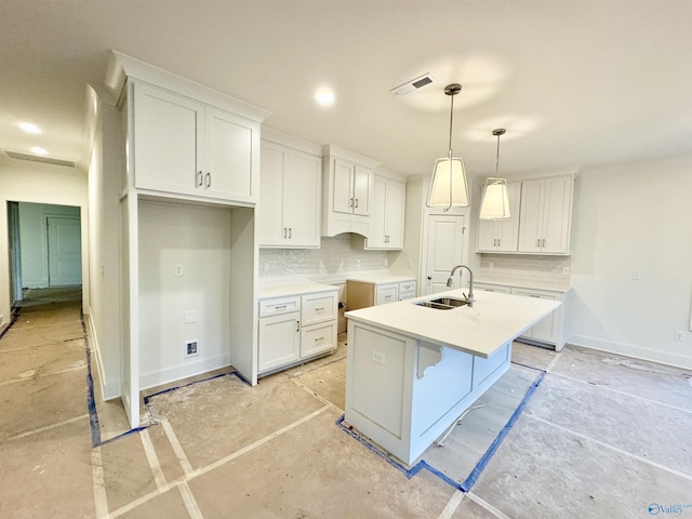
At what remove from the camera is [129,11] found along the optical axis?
58.2 inches

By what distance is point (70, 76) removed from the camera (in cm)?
208

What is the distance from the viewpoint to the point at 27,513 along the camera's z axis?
144 cm

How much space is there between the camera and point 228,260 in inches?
122

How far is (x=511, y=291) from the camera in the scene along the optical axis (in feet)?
14.1

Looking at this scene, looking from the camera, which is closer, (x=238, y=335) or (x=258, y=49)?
(x=258, y=49)

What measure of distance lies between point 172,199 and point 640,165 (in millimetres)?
5502

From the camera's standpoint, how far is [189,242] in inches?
111

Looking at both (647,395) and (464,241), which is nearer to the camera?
(647,395)

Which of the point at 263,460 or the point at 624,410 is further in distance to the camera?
the point at 624,410

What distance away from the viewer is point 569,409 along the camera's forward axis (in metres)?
2.54

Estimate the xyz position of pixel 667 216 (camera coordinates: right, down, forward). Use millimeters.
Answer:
(4042, -537, 3572)

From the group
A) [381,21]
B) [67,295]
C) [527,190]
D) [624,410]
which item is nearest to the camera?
[381,21]

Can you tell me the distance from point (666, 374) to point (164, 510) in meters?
5.00

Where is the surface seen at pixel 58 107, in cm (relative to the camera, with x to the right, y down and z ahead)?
(-263, -139, 260)

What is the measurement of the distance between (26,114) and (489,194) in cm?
450

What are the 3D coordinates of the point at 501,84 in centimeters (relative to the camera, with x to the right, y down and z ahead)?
(112, -127, 206)

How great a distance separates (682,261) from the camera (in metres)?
3.49

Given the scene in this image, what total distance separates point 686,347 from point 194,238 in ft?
19.2

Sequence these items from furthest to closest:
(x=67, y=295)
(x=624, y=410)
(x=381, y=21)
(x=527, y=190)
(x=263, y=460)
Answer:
(x=67, y=295) → (x=527, y=190) → (x=624, y=410) → (x=263, y=460) → (x=381, y=21)

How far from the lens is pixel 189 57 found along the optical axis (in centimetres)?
187

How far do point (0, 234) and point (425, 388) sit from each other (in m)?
6.18

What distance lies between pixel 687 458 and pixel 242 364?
141 inches
